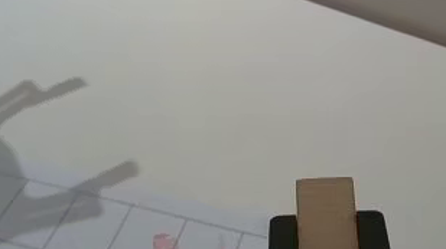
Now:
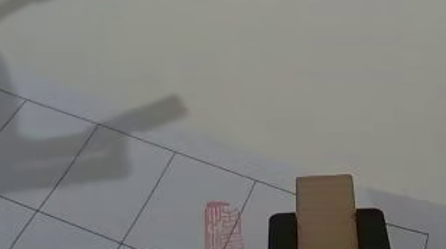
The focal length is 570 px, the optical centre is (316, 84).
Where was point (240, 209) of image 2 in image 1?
[176, 238]
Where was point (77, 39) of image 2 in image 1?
[60, 135]
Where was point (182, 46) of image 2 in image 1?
[133, 135]
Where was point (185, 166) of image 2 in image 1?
[138, 213]
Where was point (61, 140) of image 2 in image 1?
[54, 203]
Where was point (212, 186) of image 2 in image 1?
[157, 224]
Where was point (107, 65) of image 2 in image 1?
[82, 151]
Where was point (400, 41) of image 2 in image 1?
[279, 119]
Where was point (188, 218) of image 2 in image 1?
[142, 245]
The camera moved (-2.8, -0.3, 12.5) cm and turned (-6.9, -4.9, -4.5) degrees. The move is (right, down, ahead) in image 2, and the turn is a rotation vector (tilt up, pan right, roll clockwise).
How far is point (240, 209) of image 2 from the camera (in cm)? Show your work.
Same point in image 1: (176, 238)
Lens distortion: small
With the camera's turn undone = (176, 238) rotated by (6.9, 4.9, 4.5) degrees = (221, 155)
Shift in y = 155 - 209 = -54 px
Pixels from centre = 155 - 84 = 71 px
Depth = (focal length * move down - pixels from centre * move ahead) / shift = (570 * (-0.3) - 71 * 12.5) / (-54) = (-171 - 887.5) / (-54) = -1058.5 / (-54) = 19.6 cm
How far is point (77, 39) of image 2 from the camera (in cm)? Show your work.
Same point in image 1: (60, 135)
Lens distortion: small
With the camera's turn undone = (60, 135) rotated by (6.9, 4.9, 4.5) degrees = (116, 48)
Shift in x = 116 - 77 = 39 px
Pixels from centre = 116 - 316 = -200 px
Depth = (focal length * move right - pixels from centre * move ahead) / shift = (570 * (-2.8) - (-200) * 12.5) / 39 = (-1596 - (-2500)) / 39 = 904 / 39 = 23.2 cm
